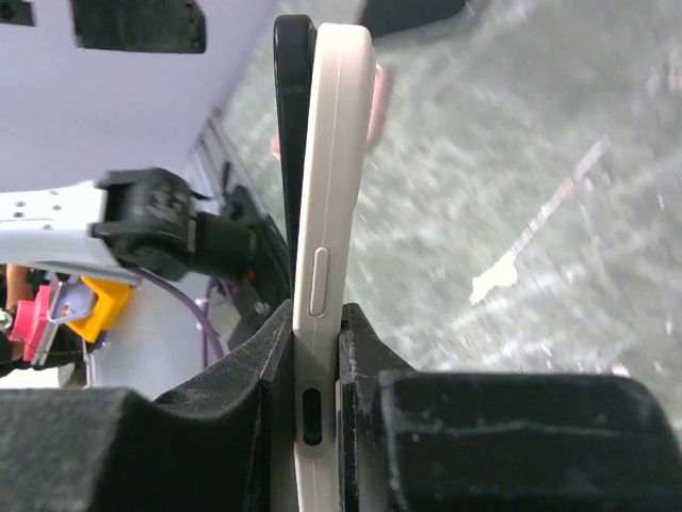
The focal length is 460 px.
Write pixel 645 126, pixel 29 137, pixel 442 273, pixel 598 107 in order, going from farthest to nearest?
pixel 29 137
pixel 442 273
pixel 598 107
pixel 645 126

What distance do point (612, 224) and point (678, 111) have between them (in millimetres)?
60

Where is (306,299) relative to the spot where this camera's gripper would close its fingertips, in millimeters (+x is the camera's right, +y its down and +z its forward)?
(-3, -7, -36)

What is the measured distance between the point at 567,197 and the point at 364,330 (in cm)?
18.5

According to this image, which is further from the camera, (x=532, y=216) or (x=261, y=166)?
(x=261, y=166)

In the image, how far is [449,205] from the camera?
31.1 cm

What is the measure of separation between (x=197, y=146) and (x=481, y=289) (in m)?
0.554

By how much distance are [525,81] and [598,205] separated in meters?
0.098

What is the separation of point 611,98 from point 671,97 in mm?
28

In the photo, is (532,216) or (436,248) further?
(436,248)

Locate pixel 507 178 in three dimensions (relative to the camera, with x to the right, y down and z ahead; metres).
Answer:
(0.102, -0.047, 0.281)

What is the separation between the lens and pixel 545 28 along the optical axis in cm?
28.4

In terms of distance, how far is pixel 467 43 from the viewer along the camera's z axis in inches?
13.05

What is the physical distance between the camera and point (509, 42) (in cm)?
30.3

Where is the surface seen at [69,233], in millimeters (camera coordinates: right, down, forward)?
(-225, -19, 381)

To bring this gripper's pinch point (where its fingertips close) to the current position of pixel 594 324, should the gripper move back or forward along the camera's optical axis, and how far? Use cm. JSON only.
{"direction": "forward", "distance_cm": 7.6}

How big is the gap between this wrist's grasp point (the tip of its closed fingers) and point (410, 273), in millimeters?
182

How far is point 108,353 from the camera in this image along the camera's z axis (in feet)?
2.681

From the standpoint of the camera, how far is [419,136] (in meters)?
0.348

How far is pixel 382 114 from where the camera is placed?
0.388 meters

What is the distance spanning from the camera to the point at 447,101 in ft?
1.093

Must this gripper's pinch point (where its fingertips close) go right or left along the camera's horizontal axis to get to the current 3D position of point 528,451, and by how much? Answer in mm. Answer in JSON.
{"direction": "right", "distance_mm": 18}

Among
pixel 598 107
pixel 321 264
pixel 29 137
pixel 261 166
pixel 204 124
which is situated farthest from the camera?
pixel 204 124

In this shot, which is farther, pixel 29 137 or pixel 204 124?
pixel 204 124

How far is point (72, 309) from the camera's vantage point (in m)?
0.795

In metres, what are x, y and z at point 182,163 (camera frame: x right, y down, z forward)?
(-0.247, -0.144, 0.718)

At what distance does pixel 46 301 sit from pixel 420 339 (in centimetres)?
129.9
